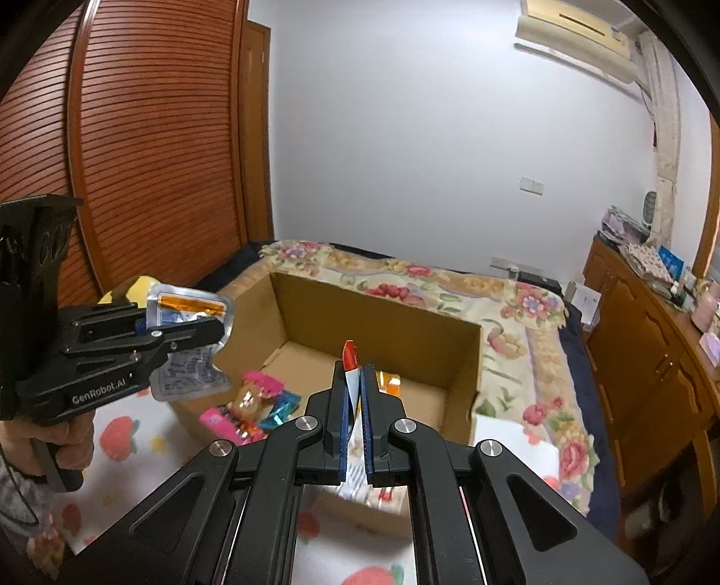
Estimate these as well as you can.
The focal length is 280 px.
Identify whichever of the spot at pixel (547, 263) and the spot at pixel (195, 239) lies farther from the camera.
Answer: spot at pixel (547, 263)
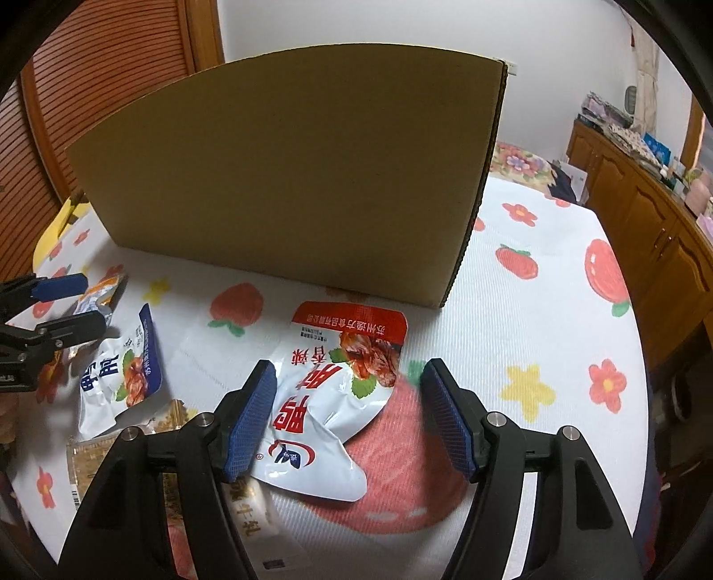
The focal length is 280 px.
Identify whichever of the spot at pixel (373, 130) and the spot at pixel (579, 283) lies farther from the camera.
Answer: spot at pixel (579, 283)
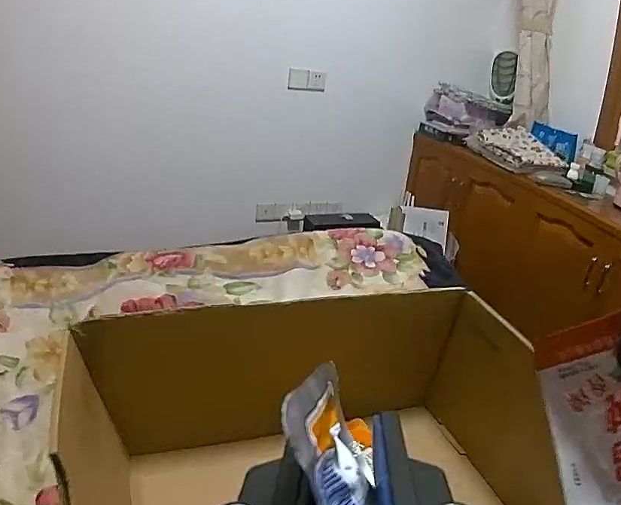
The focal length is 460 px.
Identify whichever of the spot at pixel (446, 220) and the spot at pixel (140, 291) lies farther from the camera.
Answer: spot at pixel (446, 220)
